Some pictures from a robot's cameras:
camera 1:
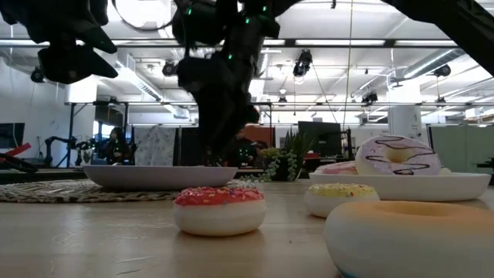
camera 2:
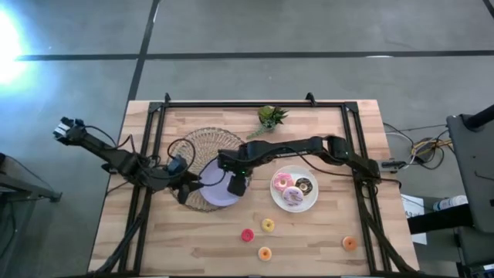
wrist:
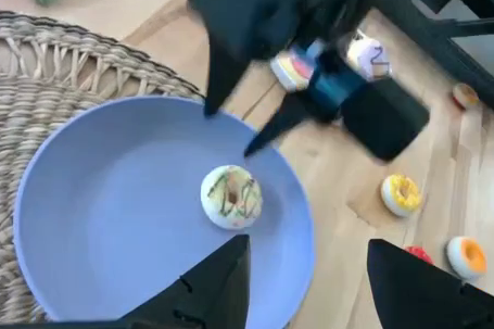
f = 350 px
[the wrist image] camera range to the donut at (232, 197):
27 cm.
